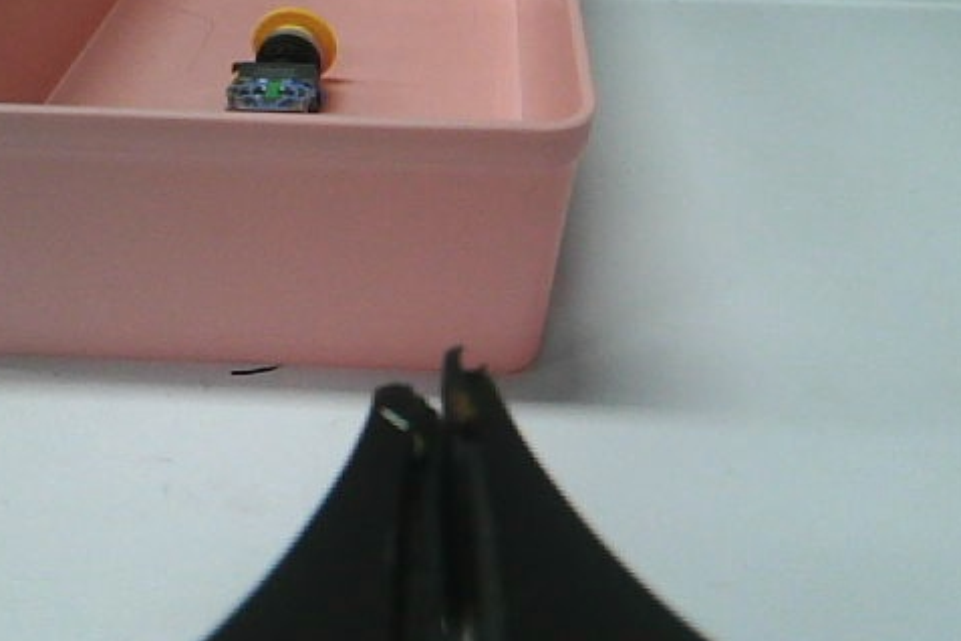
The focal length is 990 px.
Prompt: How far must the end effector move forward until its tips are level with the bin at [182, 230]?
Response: About 16.5cm

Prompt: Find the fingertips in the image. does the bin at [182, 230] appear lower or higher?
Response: Higher

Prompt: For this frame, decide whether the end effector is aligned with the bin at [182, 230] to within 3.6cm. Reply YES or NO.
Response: NO

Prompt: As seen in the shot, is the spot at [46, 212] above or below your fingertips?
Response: Above

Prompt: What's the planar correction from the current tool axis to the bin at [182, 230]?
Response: 7.2cm to the left; 4.2cm down

